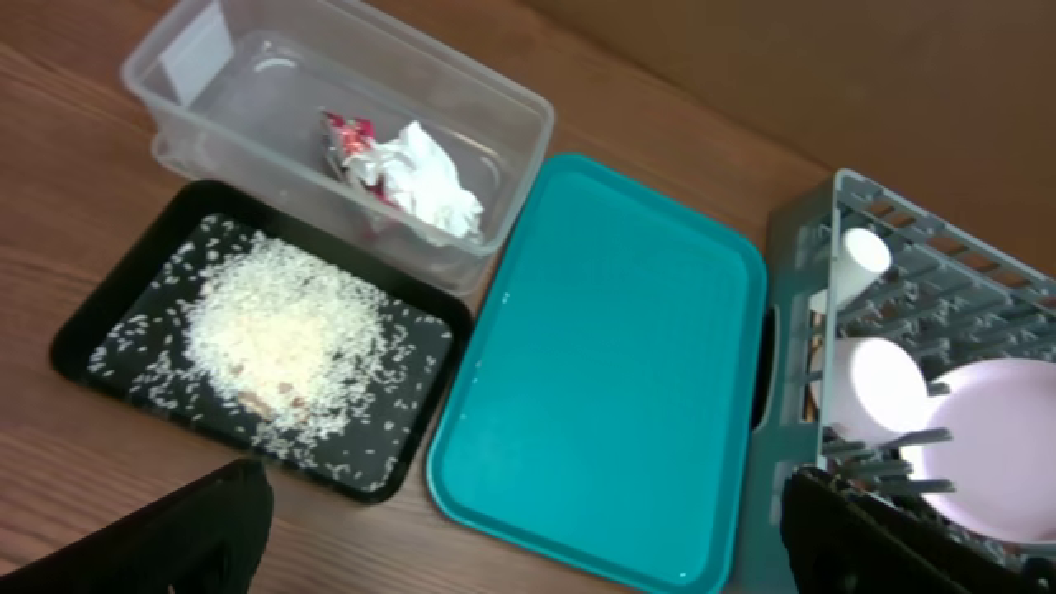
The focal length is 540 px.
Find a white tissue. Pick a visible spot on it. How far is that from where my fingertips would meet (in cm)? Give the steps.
Where the fingertips would meet: at (524, 488), depth ~ 9.5 cm
White tissue: at (408, 164), depth ~ 51.4 cm
Forward = object depth - fingertip depth = 51.4 - 9.5 = 41.9 cm
Right of the fingertips ~ -11.6 cm
Down from the fingertips ~ -16.3 cm
Straight-line distance = sqrt(forward**2 + right**2 + down**2) = sqrt(41.9**2 + (-11.6)**2 + (-16.3)**2) = 46.4 cm
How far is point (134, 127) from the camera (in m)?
0.479
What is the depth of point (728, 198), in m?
0.695
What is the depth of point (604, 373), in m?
0.544
